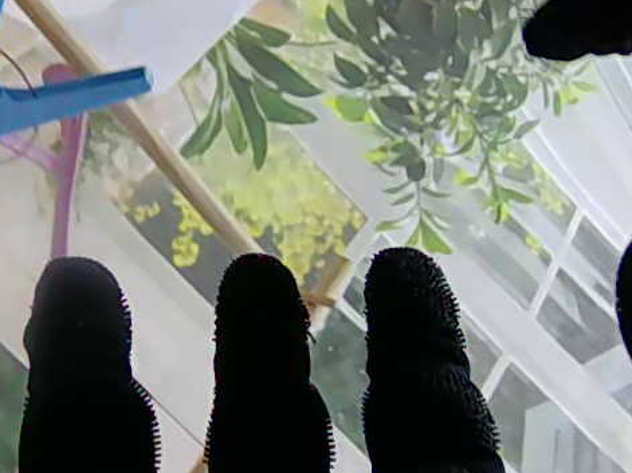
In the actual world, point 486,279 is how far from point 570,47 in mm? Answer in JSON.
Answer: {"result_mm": 569}
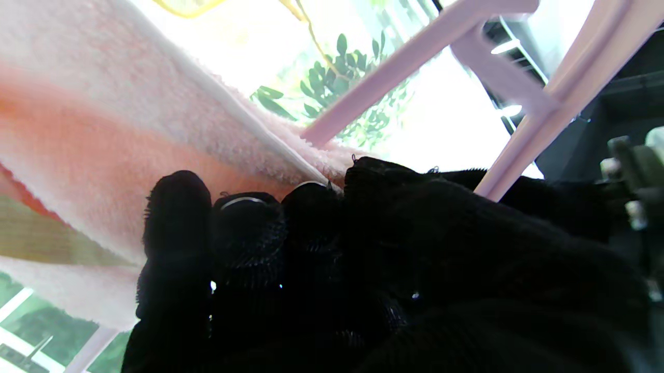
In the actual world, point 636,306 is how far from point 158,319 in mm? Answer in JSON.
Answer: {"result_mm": 105}
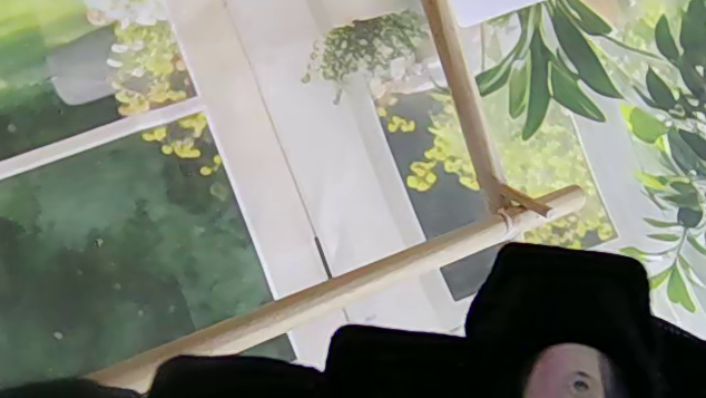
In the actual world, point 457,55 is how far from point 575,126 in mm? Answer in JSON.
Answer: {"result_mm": 251}
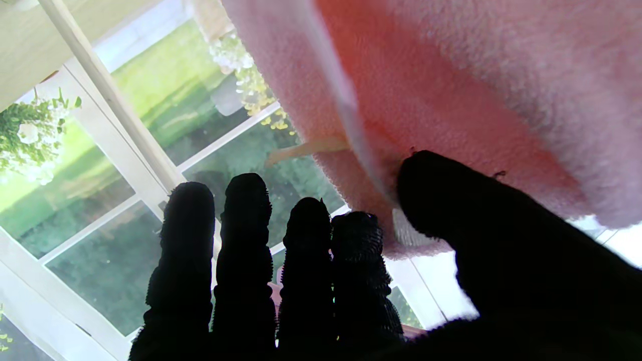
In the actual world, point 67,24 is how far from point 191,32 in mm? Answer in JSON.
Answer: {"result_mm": 237}
